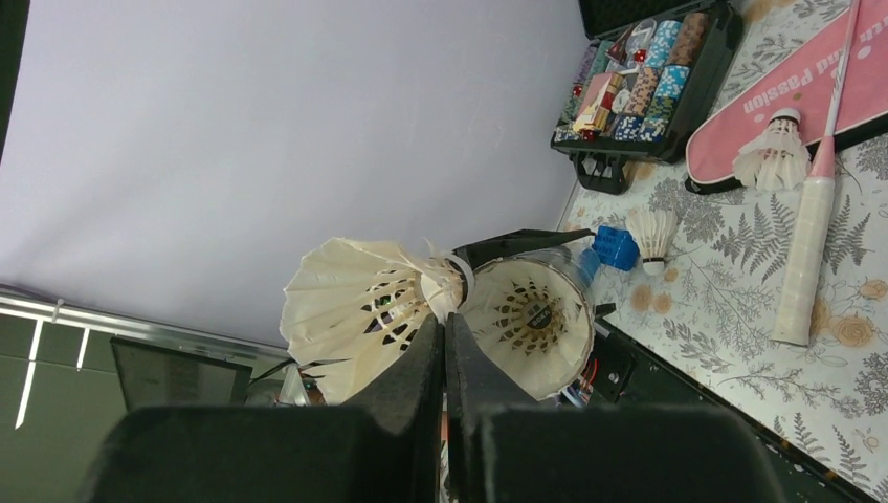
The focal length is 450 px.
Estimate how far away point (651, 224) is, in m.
0.595
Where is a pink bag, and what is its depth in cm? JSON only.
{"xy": [797, 84], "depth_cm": 48.7}
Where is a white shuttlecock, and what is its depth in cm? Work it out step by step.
Pixel: (772, 162)
Opposite edges: (758, 136), (803, 179)
Apparent size = √((803 - 758)² + (179 - 136)²) = 62 px
Real size ≈ 6.1 cm
Depth = focal length × real size / apparent size = 450 × 6.1 / 62 = 44.3 cm
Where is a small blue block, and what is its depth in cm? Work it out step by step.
Pixel: (615, 246)
Opposite edges: (611, 265), (622, 230)
Apparent size = √((622 - 611)² + (265 - 230)²) = 37 px
Real size ≈ 5.4 cm
Depth = focal length × real size / apparent size = 450 × 5.4 / 37 = 65.7 cm
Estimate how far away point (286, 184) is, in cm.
81.9
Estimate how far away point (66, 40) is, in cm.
68.1
